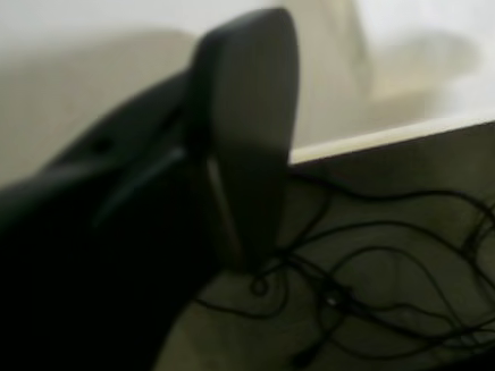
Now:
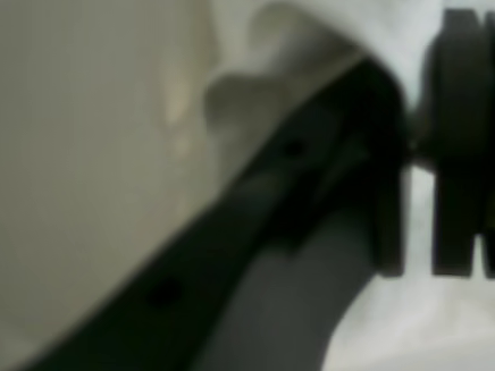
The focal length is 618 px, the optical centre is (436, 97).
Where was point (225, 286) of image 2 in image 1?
on the gripper
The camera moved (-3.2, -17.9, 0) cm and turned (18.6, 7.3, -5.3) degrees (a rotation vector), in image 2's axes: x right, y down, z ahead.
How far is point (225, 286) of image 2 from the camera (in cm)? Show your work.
In image 1: it moves with the camera, so can't triangulate
Depth ~ 6.2 cm
